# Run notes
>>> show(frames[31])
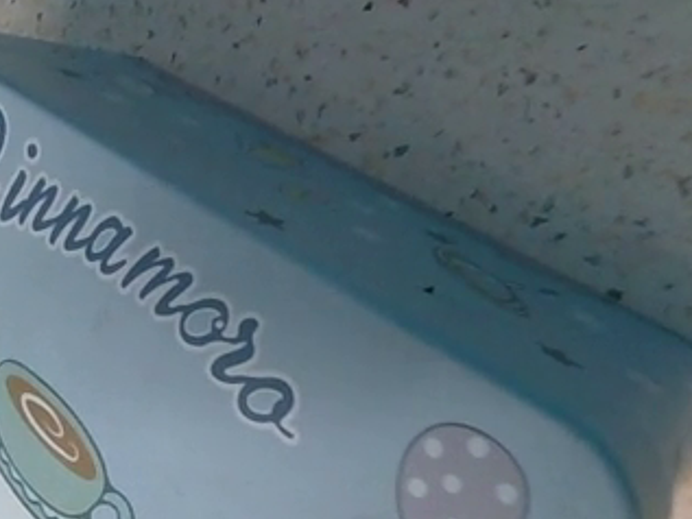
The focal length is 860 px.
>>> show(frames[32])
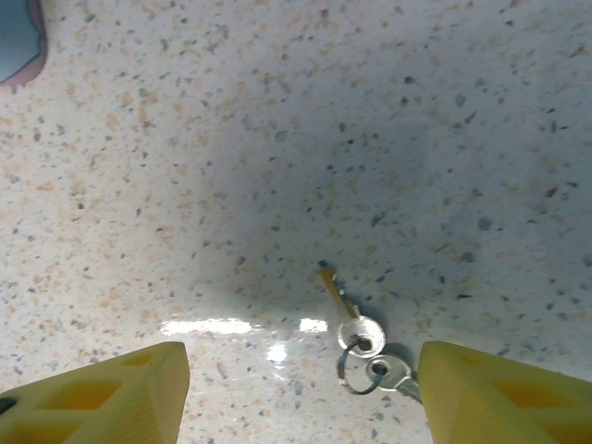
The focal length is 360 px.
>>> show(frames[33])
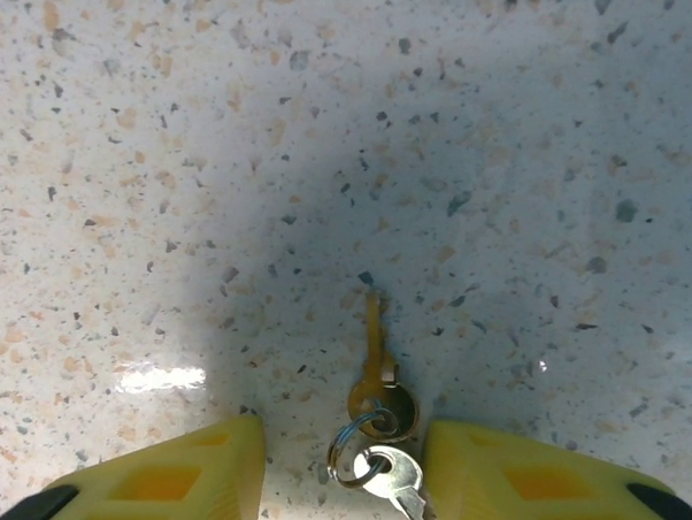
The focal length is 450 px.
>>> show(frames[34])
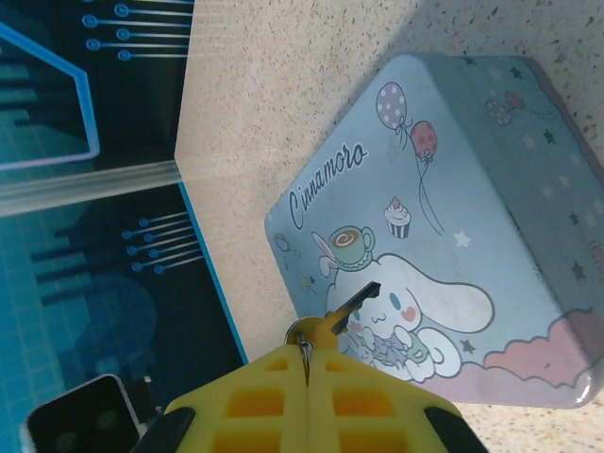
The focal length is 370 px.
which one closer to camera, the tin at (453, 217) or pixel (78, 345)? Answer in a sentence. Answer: The tin at (453, 217) is nearer.
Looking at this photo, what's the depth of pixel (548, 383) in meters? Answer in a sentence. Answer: I'd estimate 0.112 meters.
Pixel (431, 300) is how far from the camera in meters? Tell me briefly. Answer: Estimated at 0.146 meters.
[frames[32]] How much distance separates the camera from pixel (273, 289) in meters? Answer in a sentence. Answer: The depth is 0.114 meters.
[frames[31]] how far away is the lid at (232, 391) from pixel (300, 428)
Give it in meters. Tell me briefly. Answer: Just about 0.011 meters.
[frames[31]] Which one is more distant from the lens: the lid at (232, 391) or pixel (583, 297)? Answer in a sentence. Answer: Pixel (583, 297) is farther.
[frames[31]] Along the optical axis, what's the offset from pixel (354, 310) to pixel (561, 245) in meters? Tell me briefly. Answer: About 0.063 meters further away.
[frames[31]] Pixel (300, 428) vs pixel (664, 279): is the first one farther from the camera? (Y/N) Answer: N
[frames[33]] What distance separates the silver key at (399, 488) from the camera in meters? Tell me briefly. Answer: Depth: 0.092 meters.
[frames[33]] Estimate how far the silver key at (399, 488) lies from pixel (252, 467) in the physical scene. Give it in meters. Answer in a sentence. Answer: It comes to 0.031 meters.
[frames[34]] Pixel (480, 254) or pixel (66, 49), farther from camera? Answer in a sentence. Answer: Pixel (66, 49) sits farther back.
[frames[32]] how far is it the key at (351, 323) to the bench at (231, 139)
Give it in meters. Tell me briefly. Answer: Estimated: 0.066 meters.
